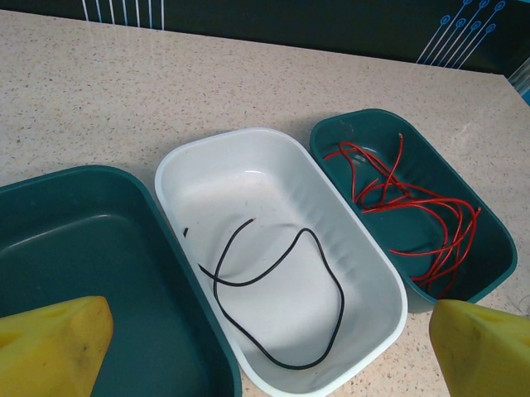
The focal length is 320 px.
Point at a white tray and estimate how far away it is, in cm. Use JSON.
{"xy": [225, 179], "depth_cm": 37.4}
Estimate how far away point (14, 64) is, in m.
0.40
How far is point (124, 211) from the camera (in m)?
0.31
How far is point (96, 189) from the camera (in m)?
0.29
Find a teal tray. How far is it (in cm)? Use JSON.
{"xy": [85, 231], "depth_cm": 30.5}
